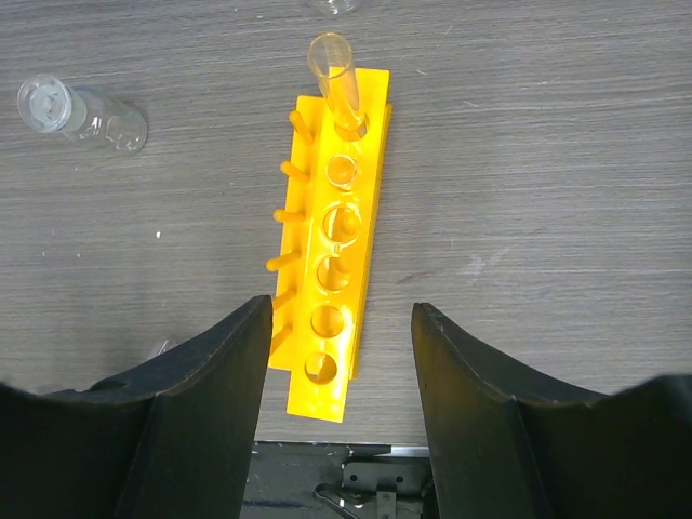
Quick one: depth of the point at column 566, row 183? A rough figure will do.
roughly 342mm

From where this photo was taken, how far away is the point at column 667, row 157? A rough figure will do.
roughly 333mm

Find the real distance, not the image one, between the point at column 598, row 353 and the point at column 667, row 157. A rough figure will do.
roughly 167mm

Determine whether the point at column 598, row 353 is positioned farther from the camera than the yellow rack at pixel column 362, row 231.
yes

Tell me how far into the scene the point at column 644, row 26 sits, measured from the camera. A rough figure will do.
roughly 326mm

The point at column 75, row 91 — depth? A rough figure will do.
roughly 293mm

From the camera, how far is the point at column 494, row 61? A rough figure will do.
roughly 339mm

